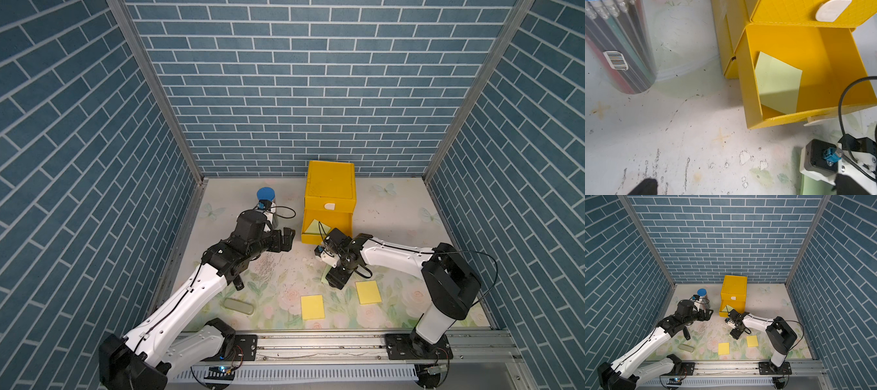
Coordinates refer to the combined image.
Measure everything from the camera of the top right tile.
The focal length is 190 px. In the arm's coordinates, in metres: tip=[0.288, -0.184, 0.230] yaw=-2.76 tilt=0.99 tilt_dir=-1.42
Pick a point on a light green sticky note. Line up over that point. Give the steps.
Light green sticky note: at (777, 83)
Spot straight below the gripper: (697, 178)
Error right in the picture ≈ 0.098 m
Error up in the picture ≈ 0.120 m
Picture right, in the arm's axes = (cos(yaw), sin(yaw)) = (cos(-2.76), sin(-2.76)) = (-0.928, -0.372)
Picture up, in the arm's axes = (-sin(yaw), cos(yaw)) = (0.372, -0.928)
Move = error right × picture right + error up × picture up = 0.098 × (-0.928, -0.372) + 0.120 × (0.372, -0.928) = (-0.046, -0.148) m
Goal = tip + move = (0.288, -0.184) + (-0.046, -0.148) = (0.242, -0.332) m
Distance to move = √((-0.046)² + (-0.148)²) = 0.155 m
Already lined up (within 0.02 m)? 0.155 ≥ 0.02, so no
